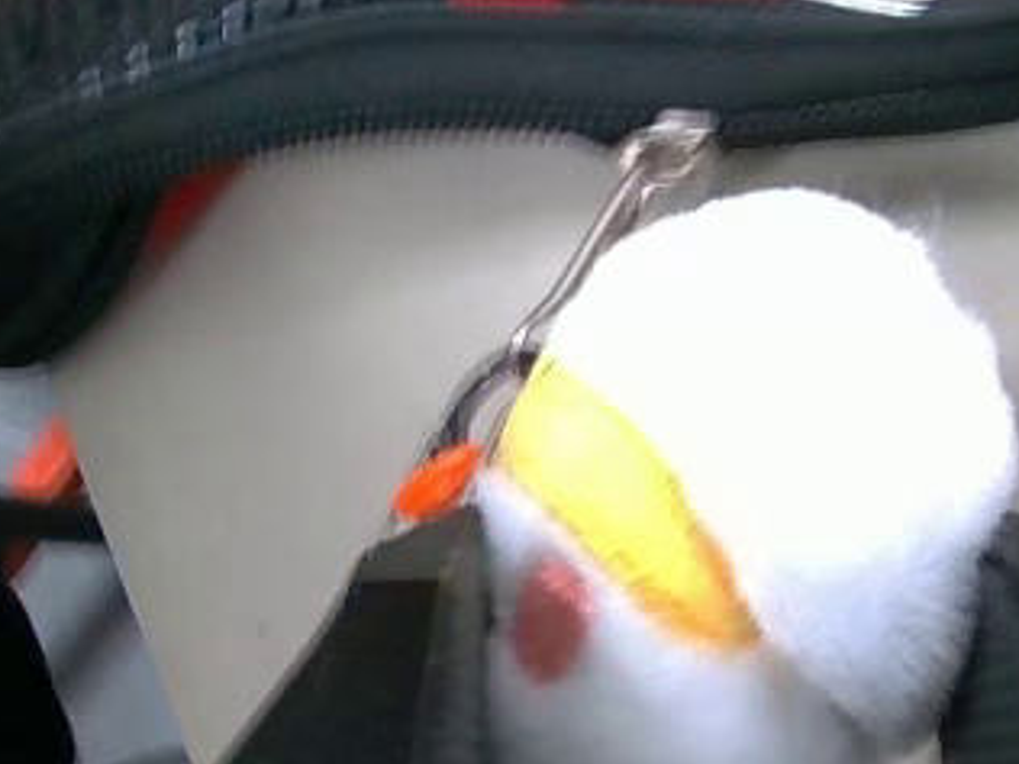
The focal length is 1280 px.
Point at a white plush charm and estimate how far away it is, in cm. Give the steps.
Pixel: (746, 488)
Edge pixels: (483, 513), (943, 702)
Span in the image = √((943 − 483)² + (702 − 513)²) = 497 px
Physical span ≈ 3.3 cm
Depth = focal length × physical span / span in the image = 1280 × 3.3 / 497 = 8.5 cm
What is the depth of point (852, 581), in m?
0.077
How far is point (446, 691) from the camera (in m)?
0.072
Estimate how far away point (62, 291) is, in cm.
18.4
